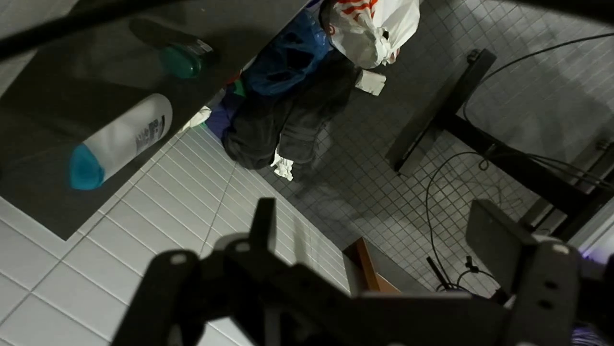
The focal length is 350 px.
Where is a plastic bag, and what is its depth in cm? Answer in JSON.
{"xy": [297, 42], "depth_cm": 111.3}
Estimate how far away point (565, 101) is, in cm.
163.3
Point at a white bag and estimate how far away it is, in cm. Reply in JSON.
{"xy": [361, 18], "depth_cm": 115.6}
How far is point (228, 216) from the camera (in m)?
1.16
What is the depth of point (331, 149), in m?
1.63
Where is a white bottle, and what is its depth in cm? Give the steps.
Position in the image: (113, 145)
Opposite edges: (106, 126), (132, 159)
Span in the image = √((132 - 106)² + (159 - 126)²) = 42 px
Real span ≈ 4.6 cm
Depth = focal length × real span / span in the image = 350 × 4.6 / 42 = 38.3 cm
